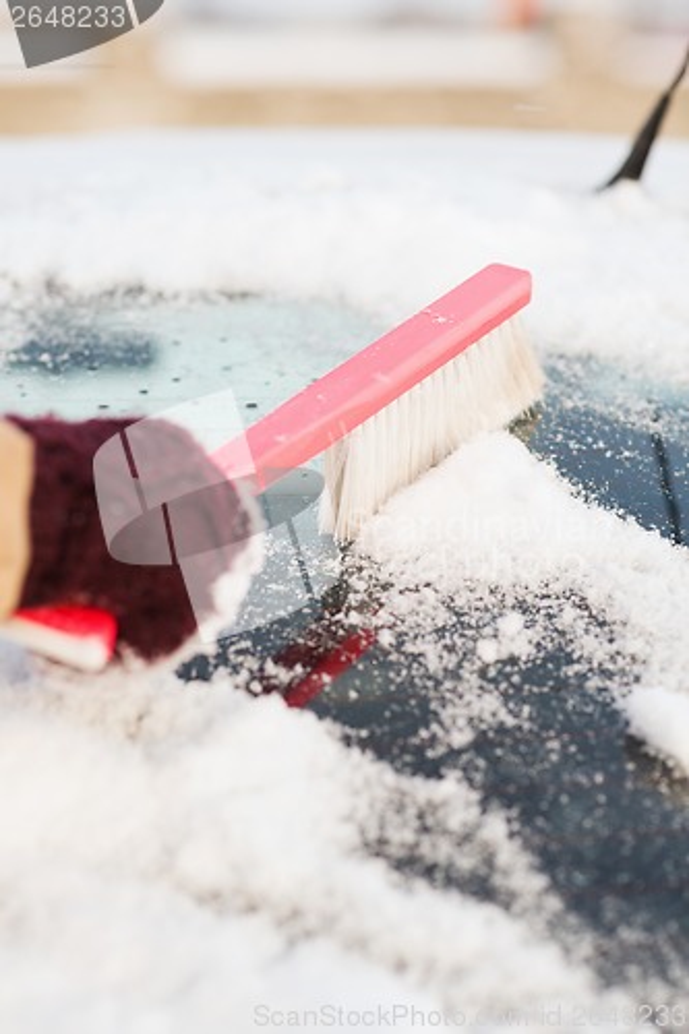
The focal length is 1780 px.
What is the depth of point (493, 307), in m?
1.02
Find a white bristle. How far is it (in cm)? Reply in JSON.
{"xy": [429, 427], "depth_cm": 98.9}
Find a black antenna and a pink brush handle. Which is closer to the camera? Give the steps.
Black antenna: at (648, 133), depth ~ 135.9 cm
Pink brush handle: at (369, 381), depth ~ 93.7 cm
Depths: 93.7 < 135.9
Closer to the camera: pink brush handle
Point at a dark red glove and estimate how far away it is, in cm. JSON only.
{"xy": [87, 546], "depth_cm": 73.7}
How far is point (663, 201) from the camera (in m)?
1.39
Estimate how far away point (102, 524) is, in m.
0.74
